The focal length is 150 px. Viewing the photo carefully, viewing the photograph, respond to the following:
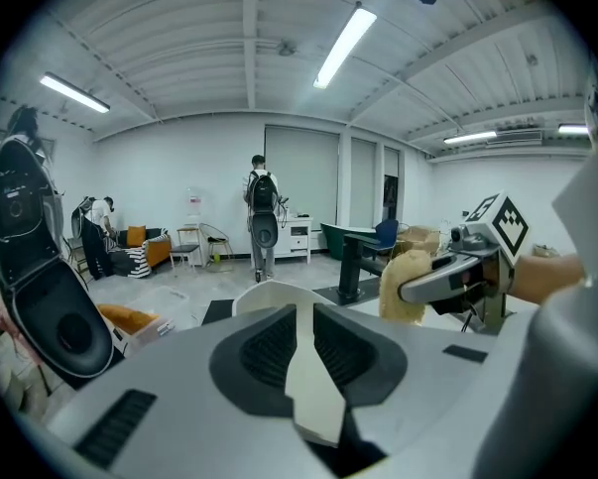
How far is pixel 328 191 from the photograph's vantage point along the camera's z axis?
2.933 metres

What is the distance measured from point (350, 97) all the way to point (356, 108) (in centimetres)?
33.4

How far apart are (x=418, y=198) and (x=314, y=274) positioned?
361.0cm

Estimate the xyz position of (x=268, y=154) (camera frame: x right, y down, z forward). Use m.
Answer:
(-0.571, -1.565, 2.485)

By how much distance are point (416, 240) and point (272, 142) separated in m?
3.204

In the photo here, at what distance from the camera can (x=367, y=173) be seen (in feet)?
10.032

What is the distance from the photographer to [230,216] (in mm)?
2464

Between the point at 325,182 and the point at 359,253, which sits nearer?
the point at 359,253

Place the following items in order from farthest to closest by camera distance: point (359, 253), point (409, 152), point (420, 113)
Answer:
point (409, 152) > point (420, 113) > point (359, 253)

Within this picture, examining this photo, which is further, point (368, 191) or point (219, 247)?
point (368, 191)

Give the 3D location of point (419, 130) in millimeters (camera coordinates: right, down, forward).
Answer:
(2710, -2416, 2294)

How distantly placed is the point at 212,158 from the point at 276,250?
1939 mm

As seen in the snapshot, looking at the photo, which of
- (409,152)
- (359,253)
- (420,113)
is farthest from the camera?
(409,152)

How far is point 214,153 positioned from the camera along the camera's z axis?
7.093 ft

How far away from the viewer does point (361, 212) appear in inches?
127.33

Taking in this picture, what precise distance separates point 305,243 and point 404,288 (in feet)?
7.431

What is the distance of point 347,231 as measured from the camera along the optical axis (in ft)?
7.567

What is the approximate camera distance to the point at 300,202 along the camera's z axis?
9.282ft

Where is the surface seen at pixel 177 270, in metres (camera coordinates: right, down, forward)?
(-1.951, 0.513, 2.012)

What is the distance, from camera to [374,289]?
0.455 meters

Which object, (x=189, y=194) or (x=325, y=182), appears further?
(x=325, y=182)

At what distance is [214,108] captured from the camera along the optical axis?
1821mm

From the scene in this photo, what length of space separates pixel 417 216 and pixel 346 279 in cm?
441.4
